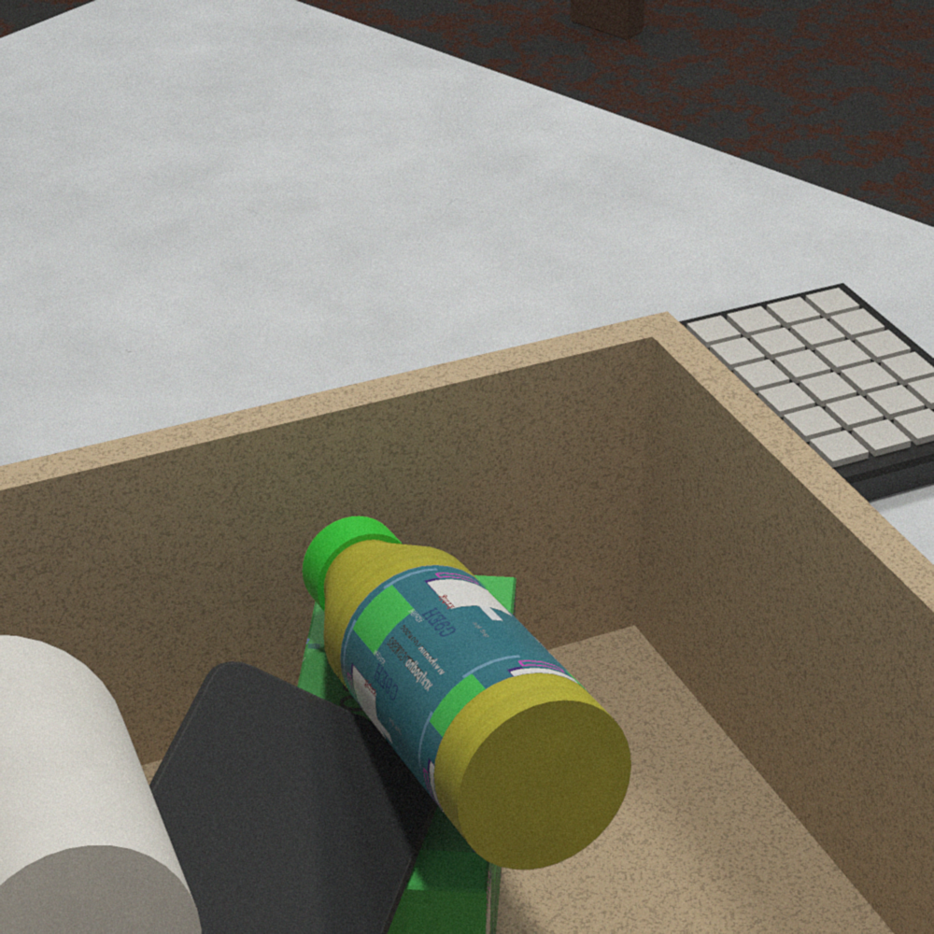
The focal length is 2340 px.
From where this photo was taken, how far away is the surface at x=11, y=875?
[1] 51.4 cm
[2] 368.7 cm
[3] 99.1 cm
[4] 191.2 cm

1

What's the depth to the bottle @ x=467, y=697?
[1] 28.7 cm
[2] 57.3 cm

2

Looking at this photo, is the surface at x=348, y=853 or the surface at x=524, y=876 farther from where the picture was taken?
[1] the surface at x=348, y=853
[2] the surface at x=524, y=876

2

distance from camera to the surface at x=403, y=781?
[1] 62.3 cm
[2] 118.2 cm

1

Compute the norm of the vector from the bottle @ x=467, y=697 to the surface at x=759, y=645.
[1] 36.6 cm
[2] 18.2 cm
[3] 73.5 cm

2

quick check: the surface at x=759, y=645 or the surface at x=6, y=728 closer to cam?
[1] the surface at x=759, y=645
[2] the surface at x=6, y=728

2

